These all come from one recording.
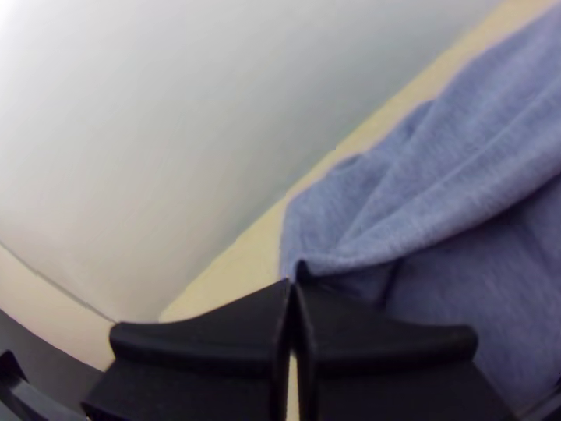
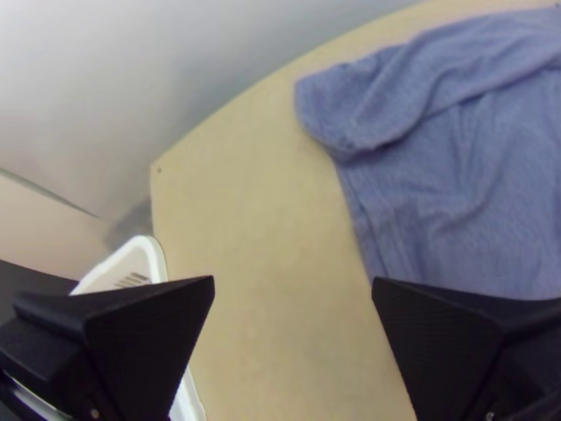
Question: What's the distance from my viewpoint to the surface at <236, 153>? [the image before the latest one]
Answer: Approximately 34.5 centimeters

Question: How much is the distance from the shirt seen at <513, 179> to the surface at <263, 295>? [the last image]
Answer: Approximately 24.7 centimeters

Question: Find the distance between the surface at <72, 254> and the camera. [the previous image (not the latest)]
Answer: Approximately 41.9 centimeters

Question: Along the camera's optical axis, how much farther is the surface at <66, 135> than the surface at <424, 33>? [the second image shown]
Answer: Approximately 18.0 centimeters

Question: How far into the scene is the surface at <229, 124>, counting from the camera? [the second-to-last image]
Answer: Approximately 32.2 centimeters

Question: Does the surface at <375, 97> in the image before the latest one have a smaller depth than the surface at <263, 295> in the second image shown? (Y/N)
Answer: N

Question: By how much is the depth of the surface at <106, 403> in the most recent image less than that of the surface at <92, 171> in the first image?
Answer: 29.4 centimeters

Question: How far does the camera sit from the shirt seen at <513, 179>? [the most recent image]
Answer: Approximately 16.1 centimeters

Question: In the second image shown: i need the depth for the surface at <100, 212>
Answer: Approximately 63.5 centimeters

